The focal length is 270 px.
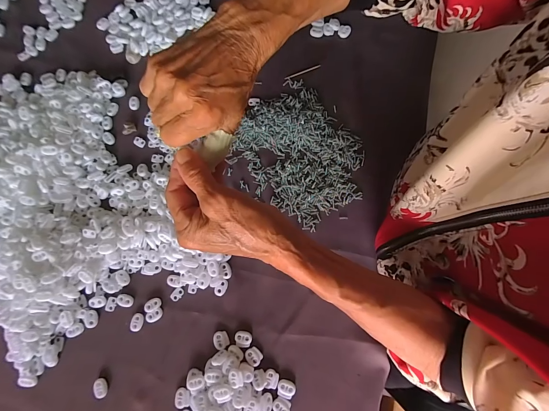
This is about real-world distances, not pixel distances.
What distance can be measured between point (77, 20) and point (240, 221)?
547 millimetres

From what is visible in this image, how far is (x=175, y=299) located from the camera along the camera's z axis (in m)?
0.372

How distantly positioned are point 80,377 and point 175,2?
1.945ft

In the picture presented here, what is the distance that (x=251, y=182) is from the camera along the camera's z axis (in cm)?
41.0

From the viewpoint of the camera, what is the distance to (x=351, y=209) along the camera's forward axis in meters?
0.395

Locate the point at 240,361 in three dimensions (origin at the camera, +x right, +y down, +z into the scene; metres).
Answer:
(-0.043, 0.198, 0.347)

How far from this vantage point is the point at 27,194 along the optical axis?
0.381m

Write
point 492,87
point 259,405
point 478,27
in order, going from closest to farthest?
point 492,87, point 478,27, point 259,405

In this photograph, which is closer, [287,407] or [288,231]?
[288,231]

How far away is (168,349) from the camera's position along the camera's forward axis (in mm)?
361

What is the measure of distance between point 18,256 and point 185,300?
22.5 cm

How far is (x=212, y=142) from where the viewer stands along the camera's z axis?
0.748 ft

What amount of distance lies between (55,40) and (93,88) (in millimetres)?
146

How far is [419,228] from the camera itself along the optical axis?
321mm

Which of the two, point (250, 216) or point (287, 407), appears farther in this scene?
point (287, 407)

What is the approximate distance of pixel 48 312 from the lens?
0.361 metres

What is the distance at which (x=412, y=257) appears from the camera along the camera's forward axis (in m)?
0.328

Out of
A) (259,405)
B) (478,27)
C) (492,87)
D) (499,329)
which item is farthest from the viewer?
(259,405)

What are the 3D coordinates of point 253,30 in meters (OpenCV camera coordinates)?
(-0.017, -0.136, 0.213)

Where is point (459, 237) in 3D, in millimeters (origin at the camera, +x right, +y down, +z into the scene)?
(188, 33, 279)

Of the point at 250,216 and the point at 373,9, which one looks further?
the point at 373,9

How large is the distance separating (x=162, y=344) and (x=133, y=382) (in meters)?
0.055

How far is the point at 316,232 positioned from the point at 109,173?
32.2cm
